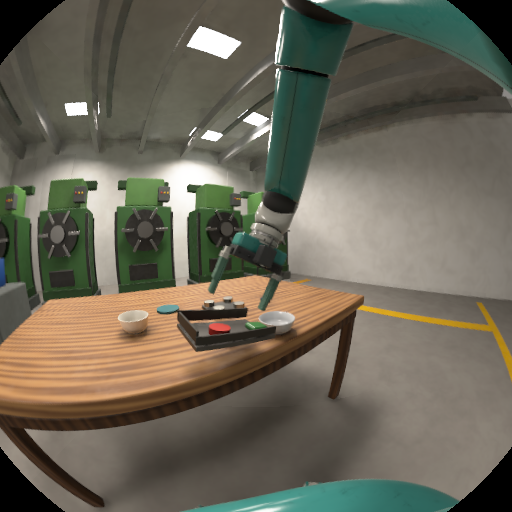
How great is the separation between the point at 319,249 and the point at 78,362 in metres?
5.514

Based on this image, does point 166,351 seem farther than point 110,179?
No

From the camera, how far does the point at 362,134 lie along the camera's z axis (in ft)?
12.359

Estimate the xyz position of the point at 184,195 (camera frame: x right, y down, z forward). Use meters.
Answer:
(-2.249, -1.903, 5.571)

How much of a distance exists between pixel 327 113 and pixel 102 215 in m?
6.564

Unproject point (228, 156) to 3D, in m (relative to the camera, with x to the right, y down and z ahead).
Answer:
(-0.889, -3.218, 5.619)

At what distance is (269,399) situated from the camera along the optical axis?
106.8 cm

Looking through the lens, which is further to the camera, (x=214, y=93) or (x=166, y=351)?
(x=214, y=93)

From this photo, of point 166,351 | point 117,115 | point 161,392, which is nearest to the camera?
point 161,392

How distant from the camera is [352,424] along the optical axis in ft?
2.395

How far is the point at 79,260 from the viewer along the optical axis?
2.266m

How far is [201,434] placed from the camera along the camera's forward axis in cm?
73.3

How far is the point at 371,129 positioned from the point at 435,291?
4147mm

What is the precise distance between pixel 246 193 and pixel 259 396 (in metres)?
4.731

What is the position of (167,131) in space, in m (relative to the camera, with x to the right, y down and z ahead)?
(-2.549, -3.586, 4.330)

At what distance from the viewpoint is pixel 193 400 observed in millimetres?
374

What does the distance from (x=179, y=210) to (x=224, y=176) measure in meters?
2.085

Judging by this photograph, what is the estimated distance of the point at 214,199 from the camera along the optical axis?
3.882 m

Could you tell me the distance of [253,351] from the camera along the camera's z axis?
1.650 ft

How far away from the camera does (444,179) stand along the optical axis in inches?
94.81

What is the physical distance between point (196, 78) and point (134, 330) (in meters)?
4.271

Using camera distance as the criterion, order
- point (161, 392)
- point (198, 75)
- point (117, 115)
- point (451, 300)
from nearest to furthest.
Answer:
point (161, 392) → point (451, 300) → point (198, 75) → point (117, 115)
